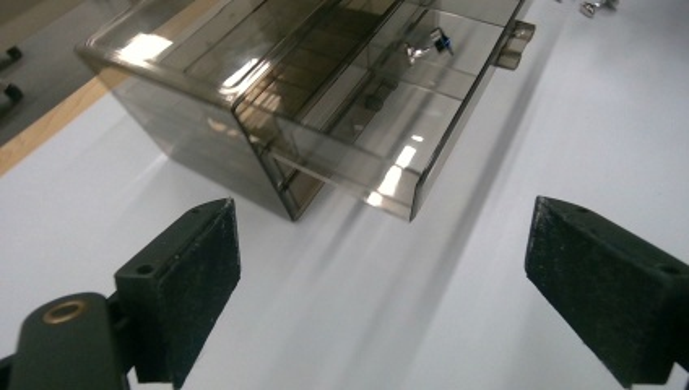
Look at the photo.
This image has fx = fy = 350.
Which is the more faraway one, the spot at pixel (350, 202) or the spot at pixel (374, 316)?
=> spot at pixel (350, 202)
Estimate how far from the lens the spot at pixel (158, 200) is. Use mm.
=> 270
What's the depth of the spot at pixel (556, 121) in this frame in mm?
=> 249
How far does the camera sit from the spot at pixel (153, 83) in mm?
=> 182
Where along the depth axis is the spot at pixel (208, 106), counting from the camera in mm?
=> 169
